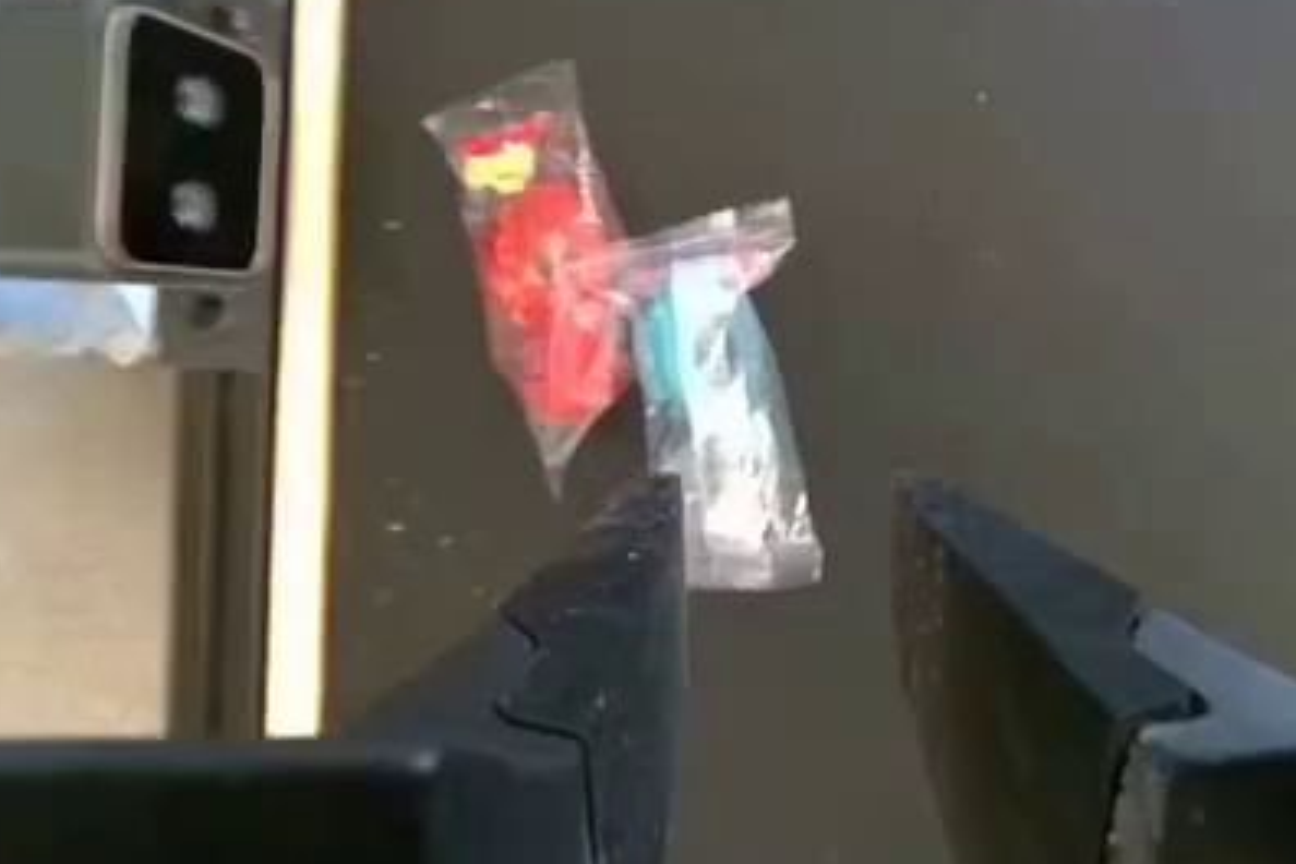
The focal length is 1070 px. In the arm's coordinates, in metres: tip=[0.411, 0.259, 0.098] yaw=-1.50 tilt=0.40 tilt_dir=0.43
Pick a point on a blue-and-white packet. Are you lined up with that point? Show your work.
Blue-and-white packet: pixel (721, 400)
Spot straight below the gripper: (831, 441)
Offset right in the picture ~ -0.020 m
Offset up in the picture ~ 0.008 m
Picture right, in the arm's axes = (cos(yaw), sin(yaw)) = (cos(-1.50), sin(-1.50)) = (0.071, -0.997)
Picture up, in the arm's axes = (-sin(yaw), cos(yaw)) = (0.997, 0.071)
Move = offset right * picture right + offset up * picture up = -0.020 * (0.071, -0.997) + 0.008 * (0.997, 0.071) = (0.007, 0.021) m
Target = tip + move = (0.411, 0.259) + (0.007, 0.021) = (0.418, 0.280) m
Distance to move = sqrt(0.007**2 + 0.021**2) = 0.022 m
Lined up (within 0.02 m)? 0.022 >= 0.02, so no
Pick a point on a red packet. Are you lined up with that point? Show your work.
Red packet: pixel (535, 266)
Spot straight below the gripper: (831, 441)
Offset right in the picture ~ -0.055 m
Offset up in the picture ~ 0.033 m
Picture right, in the arm's axes = (cos(yaw), sin(yaw)) = (cos(-1.50), sin(-1.50)) = (0.071, -0.997)
Picture up, in the arm's axes = (-sin(yaw), cos(yaw)) = (0.997, 0.071)
Move = offset right * picture right + offset up * picture up = -0.055 * (0.071, -0.997) + 0.033 * (0.997, 0.071) = (0.029, 0.057) m
Target = tip + move = (0.411, 0.259) + (0.029, 0.057) = (0.440, 0.316) m
Distance to move = sqrt(0.029**2 + 0.057**2) = 0.064 m
Lined up (within 0.02 m)? 0.064 >= 0.02, so no
